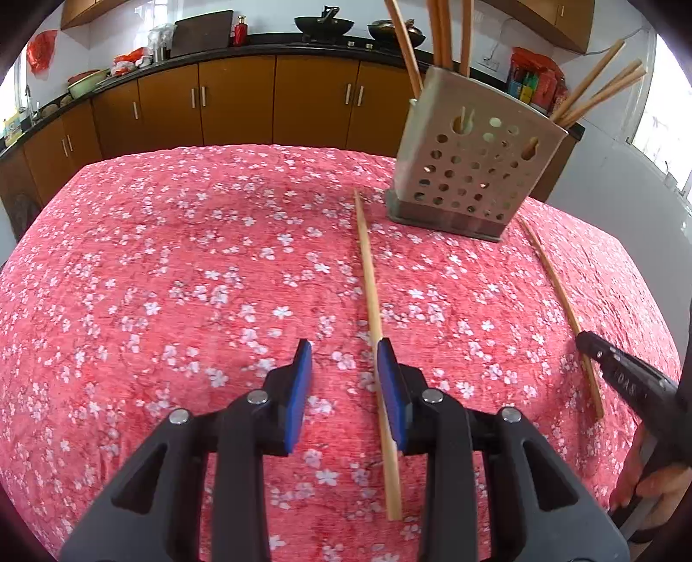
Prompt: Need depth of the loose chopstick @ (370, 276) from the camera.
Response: roughly 18 centimeters

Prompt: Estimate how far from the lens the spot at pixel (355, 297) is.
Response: roughly 17 centimeters

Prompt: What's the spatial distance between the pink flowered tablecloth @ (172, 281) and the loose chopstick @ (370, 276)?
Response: roughly 14 centimeters

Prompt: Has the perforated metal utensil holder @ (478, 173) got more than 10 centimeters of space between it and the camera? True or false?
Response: true

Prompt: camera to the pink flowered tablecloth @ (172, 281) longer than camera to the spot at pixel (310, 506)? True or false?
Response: true

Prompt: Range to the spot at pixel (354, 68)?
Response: roughly 90 centimeters

